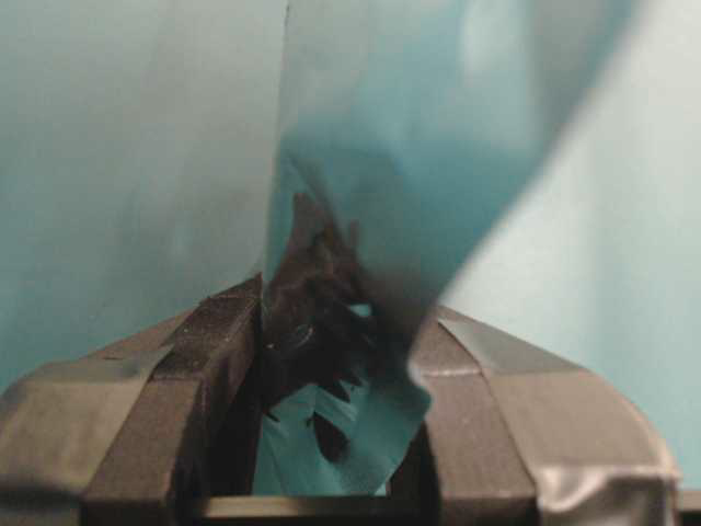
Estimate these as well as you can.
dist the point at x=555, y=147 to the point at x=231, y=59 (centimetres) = 9
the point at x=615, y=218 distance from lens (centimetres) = 18
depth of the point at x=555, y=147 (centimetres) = 19
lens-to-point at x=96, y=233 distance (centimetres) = 15
